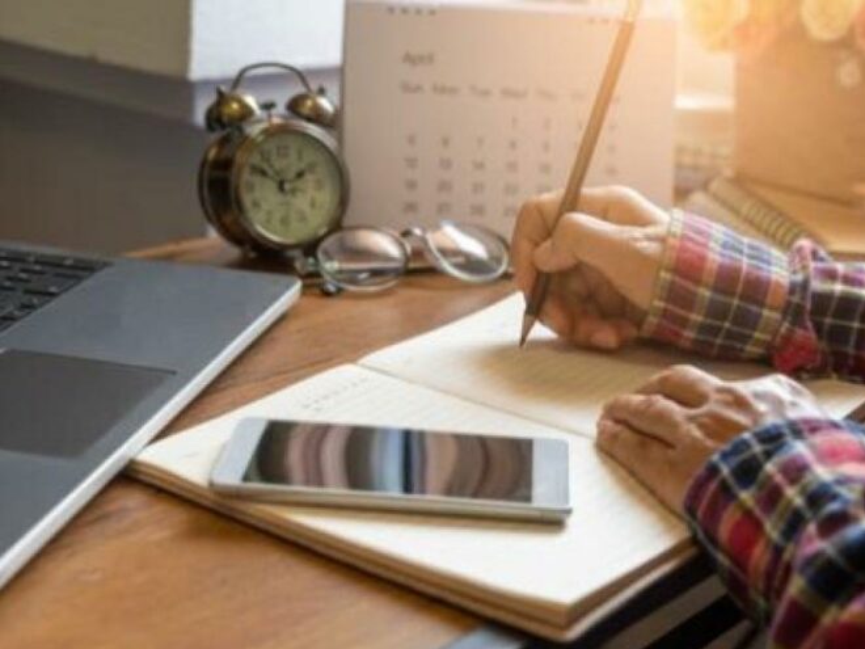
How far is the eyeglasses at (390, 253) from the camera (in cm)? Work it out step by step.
Edge pixels: (297, 263), (509, 251)
Actual size: about 16.6 cm
Size in pixels = sqrt((509 - 297)^2 + (263 - 251)^2) = 212 px
Focal length: about 1420 px
Distance from the camera = focal length * actual size / size in pixels = 1420 * 16.6 / 212 = 111.2 cm
